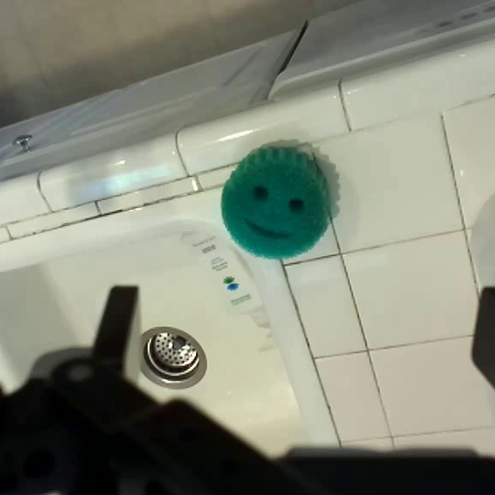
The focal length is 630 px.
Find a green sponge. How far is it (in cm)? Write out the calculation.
Location: (273, 192)
Edges: (275, 146), (275, 258)
Apparent span = 258 − 146 = 112 px
Actual span ≈ 10.0 cm
Depth = focal length × actual span ÷ apparent span = 630 × 10.0 ÷ 112 = 56.2 cm
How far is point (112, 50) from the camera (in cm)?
152.1
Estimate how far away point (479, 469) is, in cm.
9.3
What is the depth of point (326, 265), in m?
0.612
